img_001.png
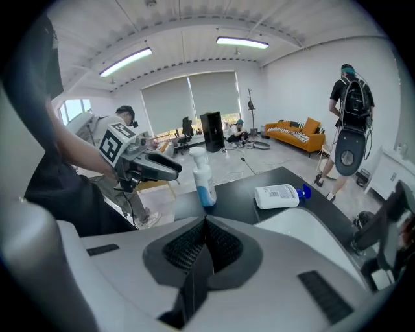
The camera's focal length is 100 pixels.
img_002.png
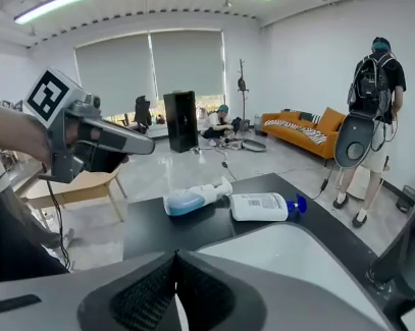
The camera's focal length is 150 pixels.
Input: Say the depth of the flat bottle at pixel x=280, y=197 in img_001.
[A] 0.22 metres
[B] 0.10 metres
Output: [A]
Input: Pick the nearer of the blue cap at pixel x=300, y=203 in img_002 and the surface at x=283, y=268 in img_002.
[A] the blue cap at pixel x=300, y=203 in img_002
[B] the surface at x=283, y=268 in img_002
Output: [B]
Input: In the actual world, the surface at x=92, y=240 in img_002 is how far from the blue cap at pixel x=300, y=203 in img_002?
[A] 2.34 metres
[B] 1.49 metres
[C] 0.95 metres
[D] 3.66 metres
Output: [B]
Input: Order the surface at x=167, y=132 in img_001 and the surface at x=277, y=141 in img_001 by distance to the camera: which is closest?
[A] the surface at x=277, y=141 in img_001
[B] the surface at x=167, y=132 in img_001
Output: [A]
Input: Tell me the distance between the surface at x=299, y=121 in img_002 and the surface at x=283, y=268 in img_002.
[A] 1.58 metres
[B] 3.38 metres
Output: [B]
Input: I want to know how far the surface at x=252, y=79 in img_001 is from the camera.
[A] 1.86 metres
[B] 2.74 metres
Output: [B]
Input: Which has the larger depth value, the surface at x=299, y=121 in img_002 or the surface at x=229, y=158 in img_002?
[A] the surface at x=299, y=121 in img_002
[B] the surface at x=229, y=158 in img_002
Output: [A]
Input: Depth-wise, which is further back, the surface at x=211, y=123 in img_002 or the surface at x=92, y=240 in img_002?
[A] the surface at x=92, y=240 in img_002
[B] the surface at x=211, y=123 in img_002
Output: [B]
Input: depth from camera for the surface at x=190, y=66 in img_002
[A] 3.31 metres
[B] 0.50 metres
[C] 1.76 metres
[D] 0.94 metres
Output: [A]
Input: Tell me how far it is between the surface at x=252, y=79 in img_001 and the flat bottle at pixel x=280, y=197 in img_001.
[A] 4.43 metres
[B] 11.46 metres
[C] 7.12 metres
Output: [A]
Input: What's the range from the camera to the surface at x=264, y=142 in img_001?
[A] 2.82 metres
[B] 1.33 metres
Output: [A]
